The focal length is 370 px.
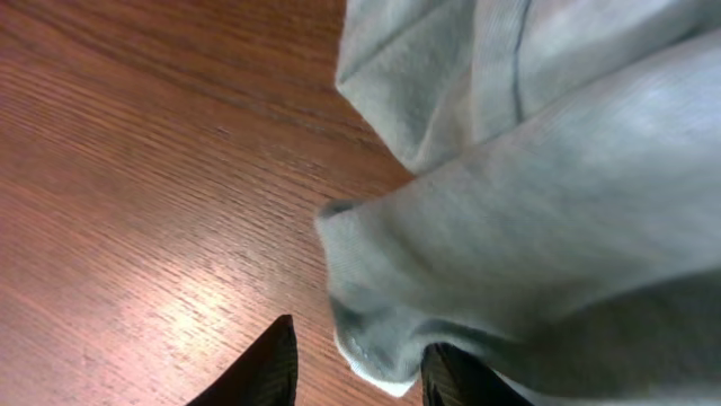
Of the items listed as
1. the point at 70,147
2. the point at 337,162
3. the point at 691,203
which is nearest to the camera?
the point at 691,203

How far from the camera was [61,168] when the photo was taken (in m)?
0.140

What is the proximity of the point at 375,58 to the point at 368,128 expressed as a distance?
0.018 meters

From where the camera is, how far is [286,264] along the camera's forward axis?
11.3 cm

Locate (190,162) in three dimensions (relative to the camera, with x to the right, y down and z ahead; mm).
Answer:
(-57, -14, 121)

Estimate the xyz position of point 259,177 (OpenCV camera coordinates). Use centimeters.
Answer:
(-3.1, -0.8, 11.3)

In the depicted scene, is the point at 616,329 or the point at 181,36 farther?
the point at 181,36

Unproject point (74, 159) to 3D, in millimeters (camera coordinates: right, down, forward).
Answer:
(-109, -17, 138)

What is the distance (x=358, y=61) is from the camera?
0.318ft

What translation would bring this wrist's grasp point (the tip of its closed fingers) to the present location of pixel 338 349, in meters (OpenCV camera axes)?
(-0.006, 0.010, 0.015)

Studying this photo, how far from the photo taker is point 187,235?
124 mm

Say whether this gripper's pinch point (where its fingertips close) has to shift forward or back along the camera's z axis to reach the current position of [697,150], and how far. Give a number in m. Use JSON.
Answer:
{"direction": "back", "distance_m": 0.022}

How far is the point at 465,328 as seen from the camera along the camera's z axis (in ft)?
0.314

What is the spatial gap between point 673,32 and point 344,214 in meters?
0.084

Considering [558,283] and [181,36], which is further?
[181,36]

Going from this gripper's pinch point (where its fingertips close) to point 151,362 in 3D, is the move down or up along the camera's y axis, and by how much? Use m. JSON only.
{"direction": "down", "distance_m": 0.026}

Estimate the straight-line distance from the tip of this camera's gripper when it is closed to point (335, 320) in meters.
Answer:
0.015

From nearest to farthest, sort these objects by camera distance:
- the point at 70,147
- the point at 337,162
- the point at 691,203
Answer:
the point at 691,203, the point at 337,162, the point at 70,147

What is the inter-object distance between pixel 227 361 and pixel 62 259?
83 mm

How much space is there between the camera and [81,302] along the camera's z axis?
0.473 ft

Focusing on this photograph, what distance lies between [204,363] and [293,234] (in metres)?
0.060

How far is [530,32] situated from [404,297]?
7.1 centimetres

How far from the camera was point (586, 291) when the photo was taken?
86 millimetres

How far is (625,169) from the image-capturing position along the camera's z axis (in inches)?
3.08

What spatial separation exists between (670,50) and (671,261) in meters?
0.044

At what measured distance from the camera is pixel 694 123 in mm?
72
